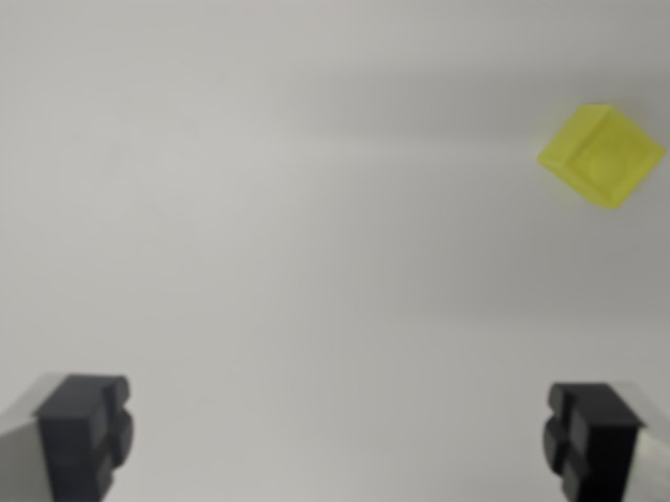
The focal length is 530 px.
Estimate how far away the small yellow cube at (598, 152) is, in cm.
39.5
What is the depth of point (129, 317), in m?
0.476
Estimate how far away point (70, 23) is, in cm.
41.4
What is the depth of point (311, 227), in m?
0.449
